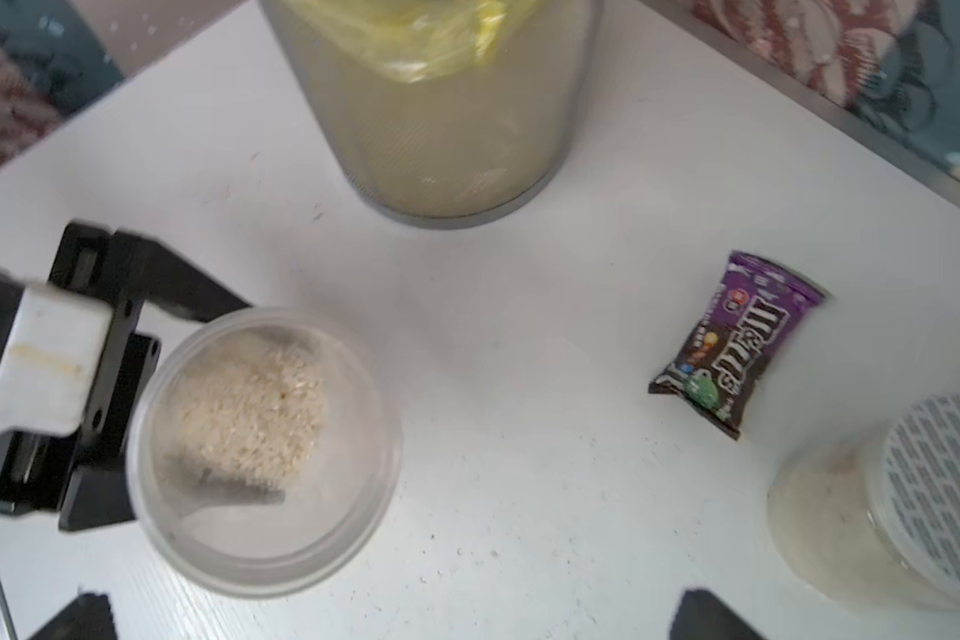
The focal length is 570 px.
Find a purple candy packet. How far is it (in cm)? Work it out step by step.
Position in the image: (763, 301)
Edges: (695, 410), (783, 267)
Size in the image = √((783 − 695)² + (410 − 267)²) = 168 px
True size ≈ 11.9 cm
Distance = focal length × true size / size in the image = 570 × 11.9 / 168 = 40.4 cm
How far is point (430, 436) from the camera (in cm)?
40.7
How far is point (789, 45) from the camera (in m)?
0.494
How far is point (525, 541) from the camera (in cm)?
36.9
